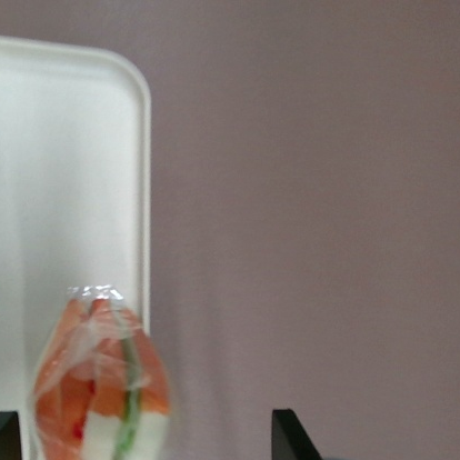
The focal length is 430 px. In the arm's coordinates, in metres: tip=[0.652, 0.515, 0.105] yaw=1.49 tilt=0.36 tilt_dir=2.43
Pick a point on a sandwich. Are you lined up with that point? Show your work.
Sandwich: pixel (100, 389)
Where the gripper would land: (144, 407)
Offset right in the image ≈ -0.018 m
Offset up in the image ≈ 0.008 m
Image right, in the arm's axes = (cos(yaw), sin(yaw)) = (cos(1.49), sin(1.49)) = (0.081, 0.997)
Image up, in the arm's axes = (-sin(yaw), cos(yaw)) = (-0.997, 0.081)
Move = offset right × image right + offset up × image up = -0.018 × (0.081, 0.997) + 0.008 × (-0.997, 0.081) = (-0.009, -0.017) m
Goal = tip + move = (0.652, 0.515) + (-0.009, -0.017) = (0.643, 0.498) m
Length of the move = √((-0.009)² + (-0.017)²) = 0.019 m
Lined up (within 0.02 m)? 0.019 < 0.02, so yes
